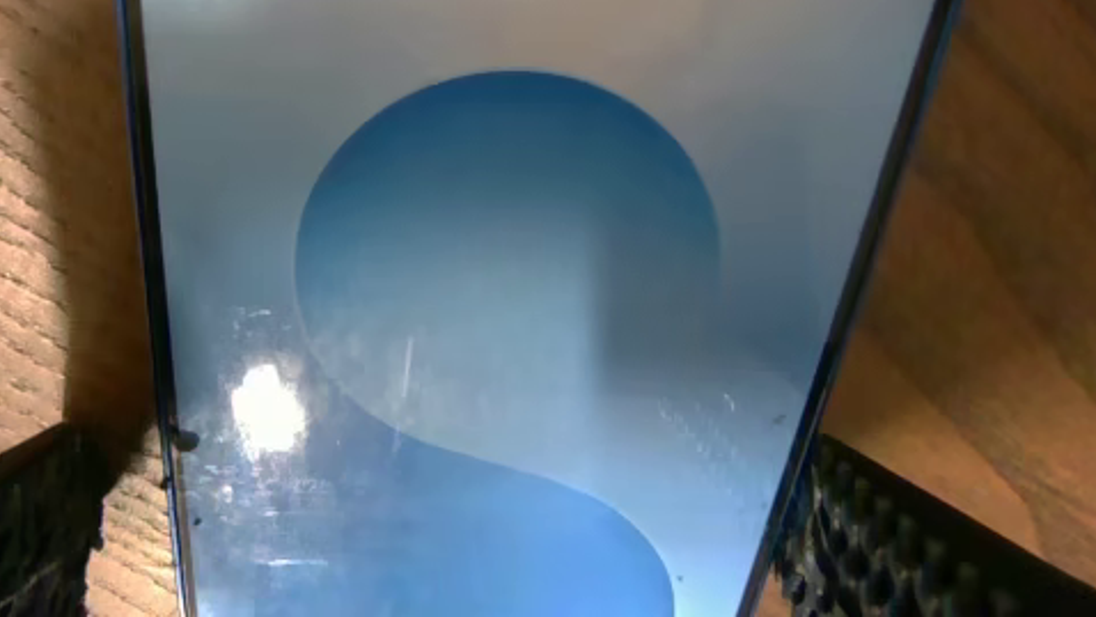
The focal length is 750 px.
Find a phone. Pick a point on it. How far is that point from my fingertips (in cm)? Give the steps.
Where the fingertips would meet: pixel (435, 468), depth ≈ 9.5 cm
Phone: pixel (537, 24), depth ≈ 6.8 cm
Ahead = object depth − fingertip depth = 6.8 − 9.5 = -2.7 cm
Right of the fingertips ≈ 1.0 cm
Down from the fingertips ≈ -5.0 cm
Distance = √(ahead² + right² + down²) = √((-2.7)² + 1.0² + (-5.0)²) = 5.8 cm
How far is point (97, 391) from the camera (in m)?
0.09
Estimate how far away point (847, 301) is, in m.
0.08
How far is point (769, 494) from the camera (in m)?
0.09
